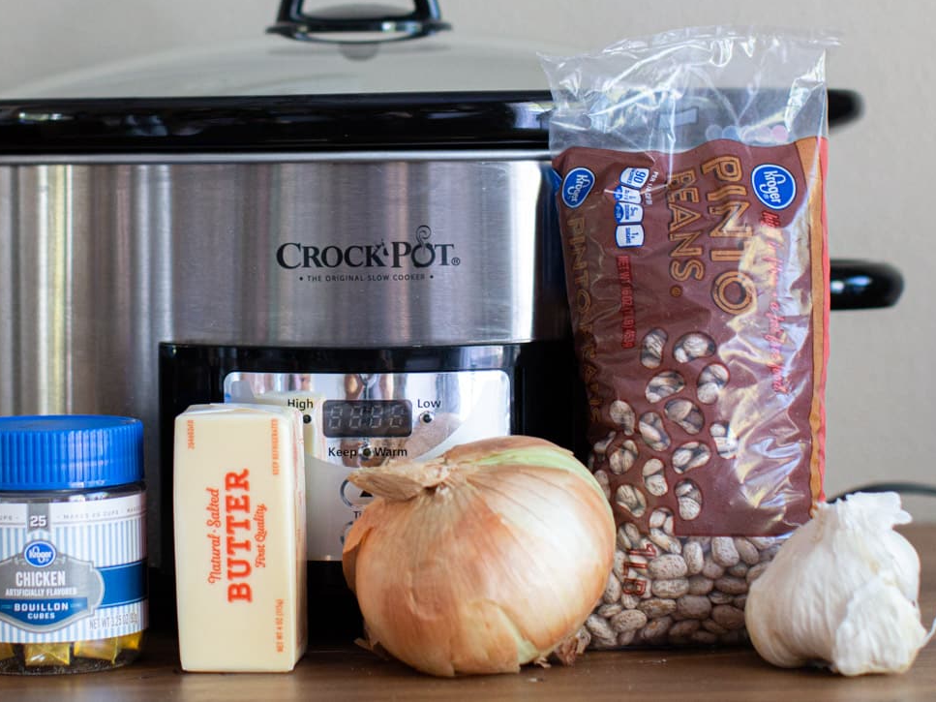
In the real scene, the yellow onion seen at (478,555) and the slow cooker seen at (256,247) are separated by 14.6 centimetres, point to point.
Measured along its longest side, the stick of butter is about 8.8 centimetres.
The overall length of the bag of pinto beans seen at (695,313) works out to 21.7 centimetres.
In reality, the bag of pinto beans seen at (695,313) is 9.0 centimetres wide.
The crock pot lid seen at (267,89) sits 71.8 centimetres from the camera.
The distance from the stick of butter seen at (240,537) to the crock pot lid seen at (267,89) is 17.0 centimetres.
